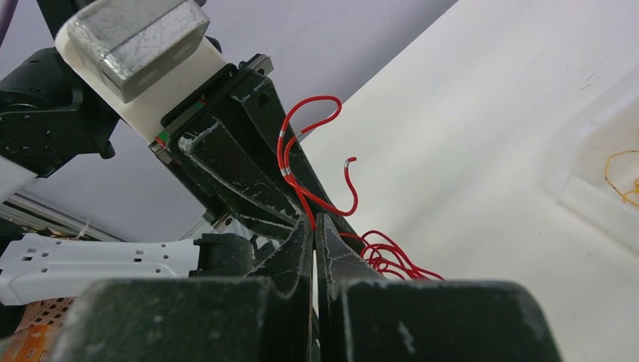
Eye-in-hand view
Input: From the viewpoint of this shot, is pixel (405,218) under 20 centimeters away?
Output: nope
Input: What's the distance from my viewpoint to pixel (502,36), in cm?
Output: It's roughly 51.6 centimeters from the lens.
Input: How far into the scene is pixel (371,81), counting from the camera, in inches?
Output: That's 25.8 inches.
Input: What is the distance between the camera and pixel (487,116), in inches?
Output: 17.8 inches, roughly.
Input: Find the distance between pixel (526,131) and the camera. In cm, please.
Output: Looks like 40.7 centimeters.
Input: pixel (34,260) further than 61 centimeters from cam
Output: nope
